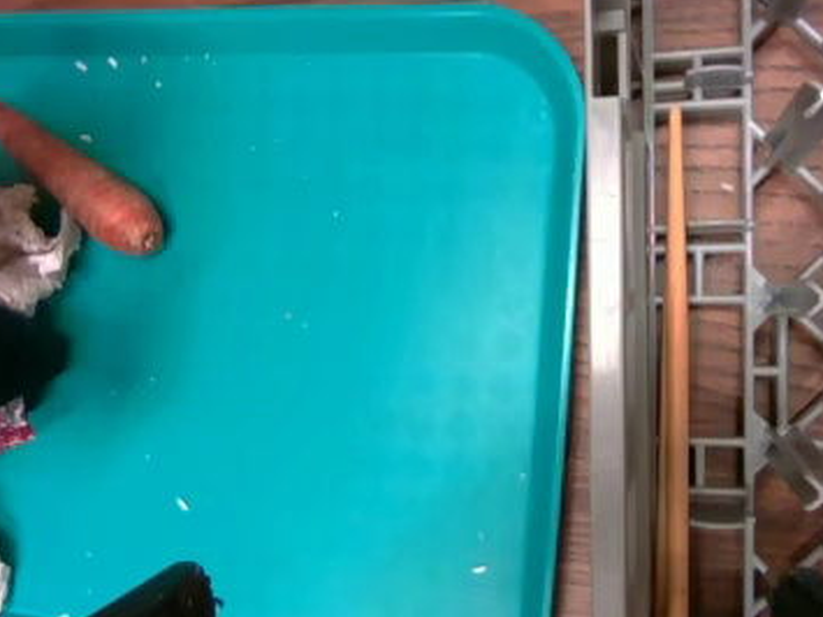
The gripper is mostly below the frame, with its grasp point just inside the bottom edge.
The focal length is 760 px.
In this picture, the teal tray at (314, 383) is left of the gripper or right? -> Left
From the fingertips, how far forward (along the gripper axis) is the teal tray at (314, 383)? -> Roughly 0.217 meters
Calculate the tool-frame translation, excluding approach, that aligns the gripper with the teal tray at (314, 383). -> Left 0.078 meters, then down 0.087 meters
